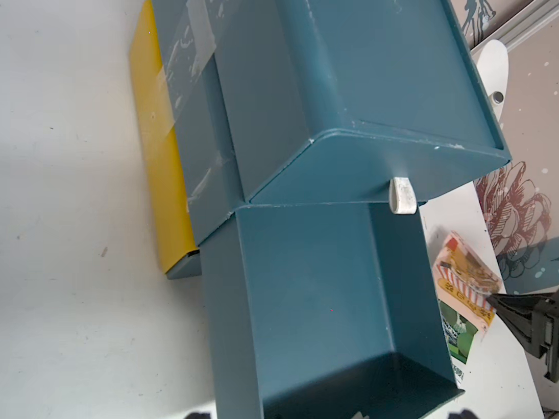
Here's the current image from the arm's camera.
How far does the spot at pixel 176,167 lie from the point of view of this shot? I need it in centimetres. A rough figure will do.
That's 26 cm.
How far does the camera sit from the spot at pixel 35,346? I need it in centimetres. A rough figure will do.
25 cm or so.
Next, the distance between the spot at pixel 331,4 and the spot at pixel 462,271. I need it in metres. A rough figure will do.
They're about 0.45 m apart.
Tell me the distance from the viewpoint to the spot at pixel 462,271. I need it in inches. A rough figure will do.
I'd estimate 19 in.
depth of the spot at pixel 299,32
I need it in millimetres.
148 mm from the camera.
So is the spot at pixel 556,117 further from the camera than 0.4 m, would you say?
yes
